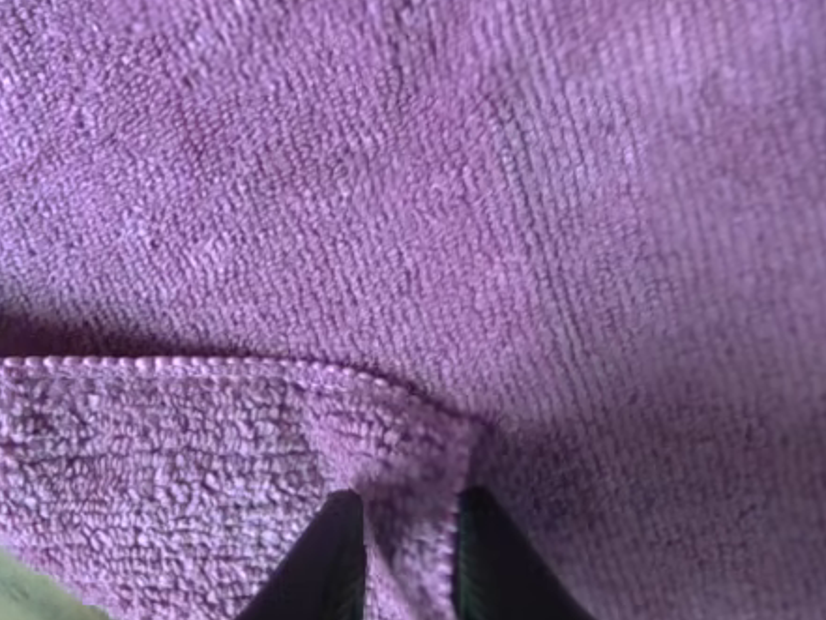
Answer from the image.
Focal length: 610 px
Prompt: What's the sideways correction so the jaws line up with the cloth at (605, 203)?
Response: 3.0 cm right

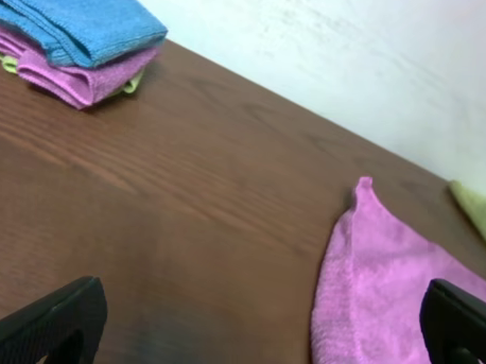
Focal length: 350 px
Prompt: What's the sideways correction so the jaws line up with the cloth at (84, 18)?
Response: 16.4 cm left

